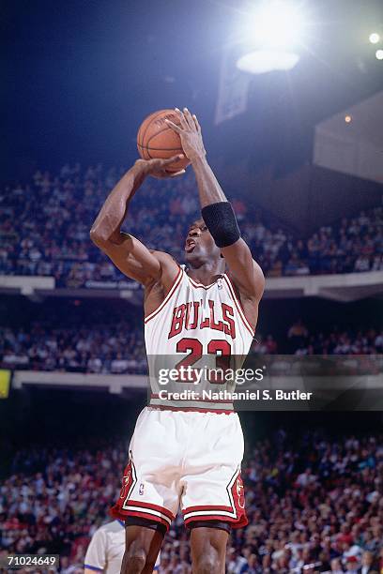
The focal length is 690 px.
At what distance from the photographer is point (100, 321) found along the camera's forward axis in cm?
2234

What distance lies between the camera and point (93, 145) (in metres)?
25.7

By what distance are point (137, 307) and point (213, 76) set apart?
27.9ft

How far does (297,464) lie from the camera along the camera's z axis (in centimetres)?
1641

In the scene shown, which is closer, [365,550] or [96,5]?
[365,550]

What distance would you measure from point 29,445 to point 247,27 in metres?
13.4

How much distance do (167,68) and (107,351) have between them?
33.6 ft

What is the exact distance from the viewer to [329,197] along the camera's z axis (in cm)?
2180

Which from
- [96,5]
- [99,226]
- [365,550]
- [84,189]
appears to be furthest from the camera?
[84,189]

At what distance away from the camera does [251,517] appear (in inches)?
577

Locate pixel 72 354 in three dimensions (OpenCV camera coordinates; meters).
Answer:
(-3.53, 2.03, 20.61)

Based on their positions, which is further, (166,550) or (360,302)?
(360,302)

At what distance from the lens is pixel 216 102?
79.2 ft

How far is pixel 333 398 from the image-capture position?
17125mm

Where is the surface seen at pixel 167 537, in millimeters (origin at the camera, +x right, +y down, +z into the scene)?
(-483, 5067, 13977)

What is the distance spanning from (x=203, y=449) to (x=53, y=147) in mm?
23013

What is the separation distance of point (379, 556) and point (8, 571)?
21.7 ft

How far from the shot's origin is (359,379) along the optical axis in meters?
16.9

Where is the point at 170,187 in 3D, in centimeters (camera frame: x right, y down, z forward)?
(-73, -347, 2403)

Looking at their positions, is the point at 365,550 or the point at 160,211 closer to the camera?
the point at 365,550

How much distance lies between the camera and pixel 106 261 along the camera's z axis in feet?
68.5

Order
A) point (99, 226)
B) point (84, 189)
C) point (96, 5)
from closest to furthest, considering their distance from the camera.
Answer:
point (99, 226) → point (96, 5) → point (84, 189)

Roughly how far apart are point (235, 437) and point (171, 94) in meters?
22.4
